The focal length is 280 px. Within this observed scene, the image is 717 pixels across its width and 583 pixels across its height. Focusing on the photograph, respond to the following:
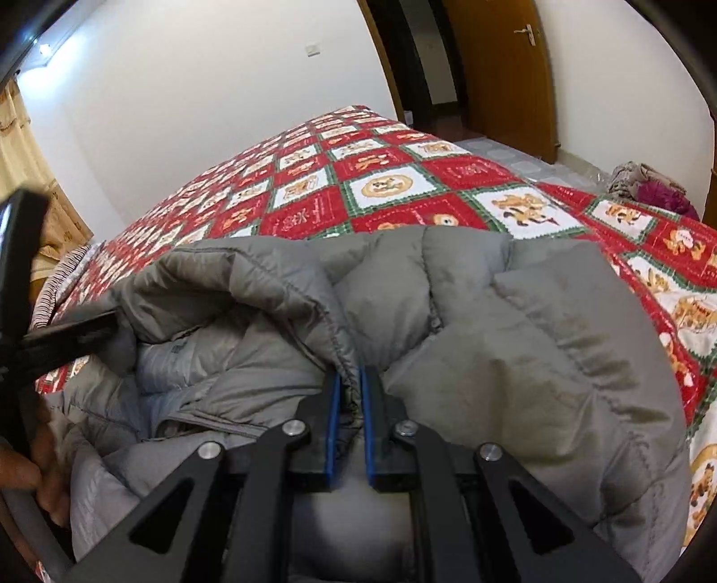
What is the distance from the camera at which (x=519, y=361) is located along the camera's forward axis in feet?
0.257

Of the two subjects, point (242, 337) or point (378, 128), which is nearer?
point (242, 337)

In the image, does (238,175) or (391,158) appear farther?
(238,175)

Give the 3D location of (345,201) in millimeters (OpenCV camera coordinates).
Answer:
(-6, -102, 257)

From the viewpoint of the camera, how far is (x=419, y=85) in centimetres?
246.9

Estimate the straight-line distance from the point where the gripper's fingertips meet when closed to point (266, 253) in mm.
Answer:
79

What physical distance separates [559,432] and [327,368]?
90 millimetres

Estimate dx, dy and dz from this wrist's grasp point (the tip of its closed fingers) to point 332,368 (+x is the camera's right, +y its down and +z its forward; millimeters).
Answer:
(-9, -11, -20)

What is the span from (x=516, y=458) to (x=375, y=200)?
0.228m

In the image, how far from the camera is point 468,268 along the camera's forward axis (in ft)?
0.386

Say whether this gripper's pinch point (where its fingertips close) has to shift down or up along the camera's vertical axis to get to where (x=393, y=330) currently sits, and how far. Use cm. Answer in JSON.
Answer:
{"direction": "up", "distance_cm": 2.6}

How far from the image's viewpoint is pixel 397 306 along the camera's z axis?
117 mm

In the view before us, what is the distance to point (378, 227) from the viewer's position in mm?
209

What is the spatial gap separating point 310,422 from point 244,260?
94mm

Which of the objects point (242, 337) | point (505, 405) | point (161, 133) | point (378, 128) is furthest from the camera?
point (161, 133)

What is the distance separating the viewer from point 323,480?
0.064m

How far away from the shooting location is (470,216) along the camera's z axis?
0.185m

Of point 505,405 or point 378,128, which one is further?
point 378,128

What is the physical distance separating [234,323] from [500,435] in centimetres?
14.9

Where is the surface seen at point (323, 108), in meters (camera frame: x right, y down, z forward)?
(-0.197, -1.365, 1.550)

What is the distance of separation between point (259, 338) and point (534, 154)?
217.1 cm

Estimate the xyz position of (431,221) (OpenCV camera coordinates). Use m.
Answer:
(0.059, -0.063, 0.194)

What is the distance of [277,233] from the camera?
0.857ft

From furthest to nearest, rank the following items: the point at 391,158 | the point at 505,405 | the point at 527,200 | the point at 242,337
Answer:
the point at 391,158, the point at 527,200, the point at 242,337, the point at 505,405

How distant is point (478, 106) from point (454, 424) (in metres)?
2.604

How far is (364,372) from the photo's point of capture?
0.336 ft

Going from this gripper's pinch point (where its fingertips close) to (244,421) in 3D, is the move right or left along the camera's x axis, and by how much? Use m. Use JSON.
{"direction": "left", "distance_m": 0.048}
